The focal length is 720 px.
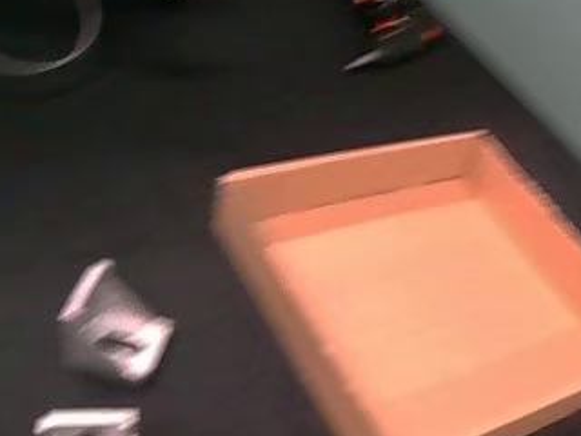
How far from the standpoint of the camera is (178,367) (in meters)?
0.37

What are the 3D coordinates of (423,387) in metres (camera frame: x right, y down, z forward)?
(0.074, 0.095, 0.388)

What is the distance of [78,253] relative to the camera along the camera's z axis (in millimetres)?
409

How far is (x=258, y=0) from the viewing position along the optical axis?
0.65 metres

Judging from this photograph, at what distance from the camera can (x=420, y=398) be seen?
0.38 metres

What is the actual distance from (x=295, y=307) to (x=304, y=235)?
94 mm

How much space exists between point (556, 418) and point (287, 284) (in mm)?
174

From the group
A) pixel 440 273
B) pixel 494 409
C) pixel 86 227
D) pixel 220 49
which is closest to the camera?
pixel 494 409

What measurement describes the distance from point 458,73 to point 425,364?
0.33 m

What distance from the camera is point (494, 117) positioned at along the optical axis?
0.60 m

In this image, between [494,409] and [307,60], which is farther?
[307,60]

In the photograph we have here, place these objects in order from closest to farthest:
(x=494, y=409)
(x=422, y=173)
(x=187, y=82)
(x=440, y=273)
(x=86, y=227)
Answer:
(x=494, y=409)
(x=86, y=227)
(x=440, y=273)
(x=422, y=173)
(x=187, y=82)

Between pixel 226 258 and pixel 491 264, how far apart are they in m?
0.18

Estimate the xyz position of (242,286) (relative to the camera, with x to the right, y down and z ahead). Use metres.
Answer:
(-0.027, 0.040, 0.414)

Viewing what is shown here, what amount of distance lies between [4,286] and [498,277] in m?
0.30

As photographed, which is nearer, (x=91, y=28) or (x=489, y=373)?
(x=489, y=373)

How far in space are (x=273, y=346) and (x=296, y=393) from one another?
0.03 m

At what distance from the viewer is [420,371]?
396 mm

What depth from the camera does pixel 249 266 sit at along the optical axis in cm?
41.2

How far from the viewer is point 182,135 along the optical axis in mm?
501

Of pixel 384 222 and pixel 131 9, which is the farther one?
pixel 131 9

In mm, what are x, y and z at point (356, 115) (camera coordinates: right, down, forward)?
(53, -80, 563)

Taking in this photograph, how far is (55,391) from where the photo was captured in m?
0.34
